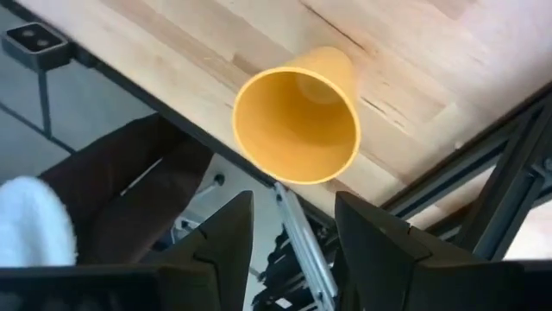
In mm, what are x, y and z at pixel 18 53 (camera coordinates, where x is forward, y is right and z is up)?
(305, -281, 111)

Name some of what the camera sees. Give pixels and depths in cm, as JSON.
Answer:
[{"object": "brown sleeve", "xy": [130, 193], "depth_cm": 80.2}]

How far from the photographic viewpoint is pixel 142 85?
13.21 inches

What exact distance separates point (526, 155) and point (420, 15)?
0.120 m

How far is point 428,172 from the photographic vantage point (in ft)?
0.902

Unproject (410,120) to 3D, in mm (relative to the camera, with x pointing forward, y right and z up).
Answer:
(254, 122, 31)

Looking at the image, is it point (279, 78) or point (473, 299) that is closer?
point (473, 299)

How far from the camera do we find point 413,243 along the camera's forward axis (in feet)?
0.222

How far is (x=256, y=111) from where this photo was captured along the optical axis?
0.655ft

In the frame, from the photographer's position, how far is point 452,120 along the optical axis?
0.792ft

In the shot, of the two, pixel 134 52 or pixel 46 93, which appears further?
pixel 46 93

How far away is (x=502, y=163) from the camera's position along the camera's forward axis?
0.627 ft

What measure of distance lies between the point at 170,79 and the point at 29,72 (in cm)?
190.4

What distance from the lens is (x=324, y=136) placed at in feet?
0.737

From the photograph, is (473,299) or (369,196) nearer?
(473,299)

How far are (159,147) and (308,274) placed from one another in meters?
0.781

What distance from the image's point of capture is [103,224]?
2.349 feet

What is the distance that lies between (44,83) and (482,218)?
2123mm
